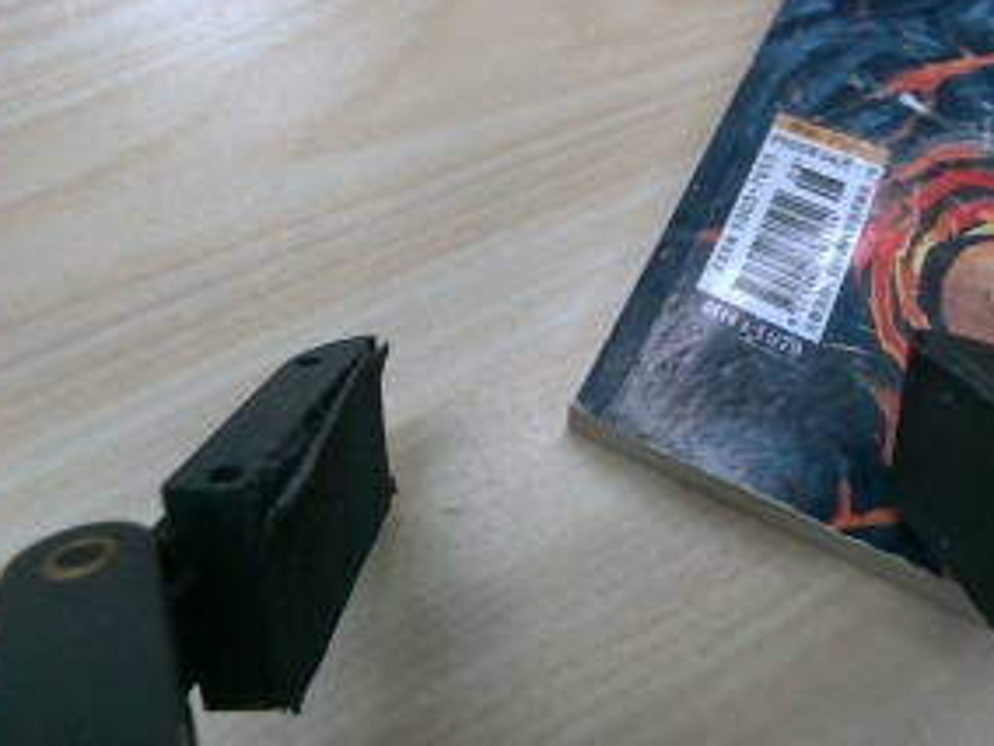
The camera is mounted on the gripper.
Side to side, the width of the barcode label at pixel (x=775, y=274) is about 1.7 cm.
